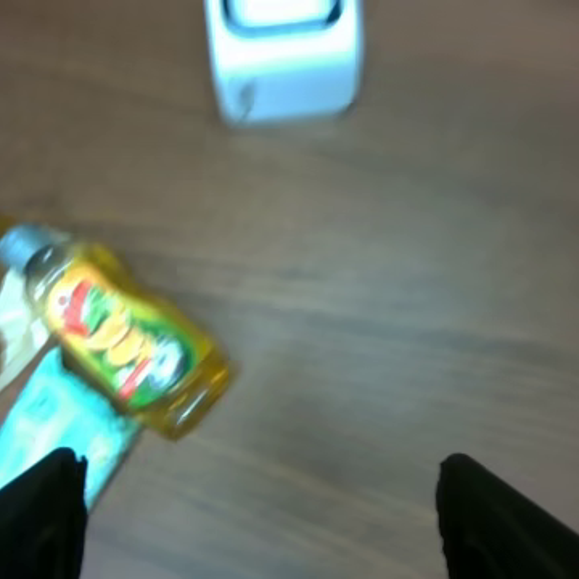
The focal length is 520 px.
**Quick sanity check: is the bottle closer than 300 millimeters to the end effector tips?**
Yes.

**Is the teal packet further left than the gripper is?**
Yes.

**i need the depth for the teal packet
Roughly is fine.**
300 millimeters.

